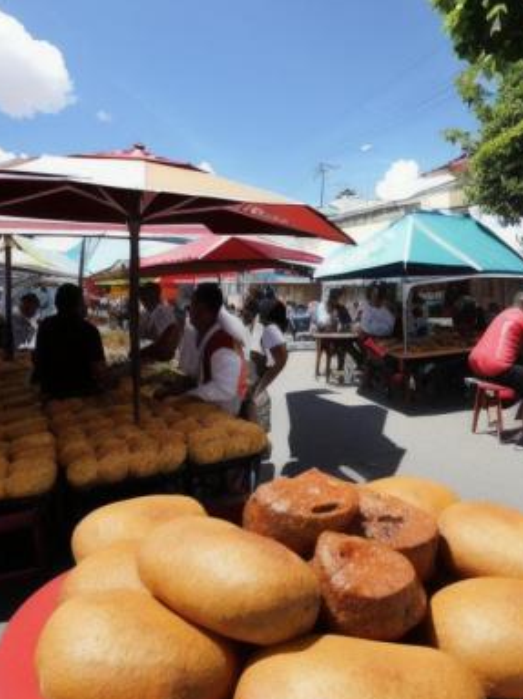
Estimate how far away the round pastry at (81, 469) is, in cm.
358.0
